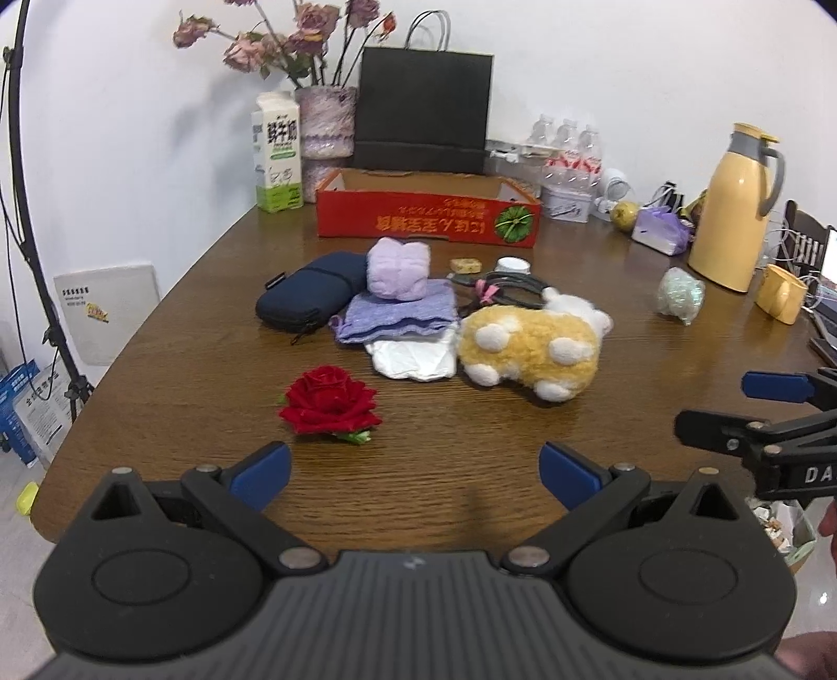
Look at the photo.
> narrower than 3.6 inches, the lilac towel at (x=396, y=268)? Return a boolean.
true
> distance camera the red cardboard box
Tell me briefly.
20.1 inches or so.
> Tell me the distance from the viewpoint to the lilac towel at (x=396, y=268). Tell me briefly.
About 13.4 inches.
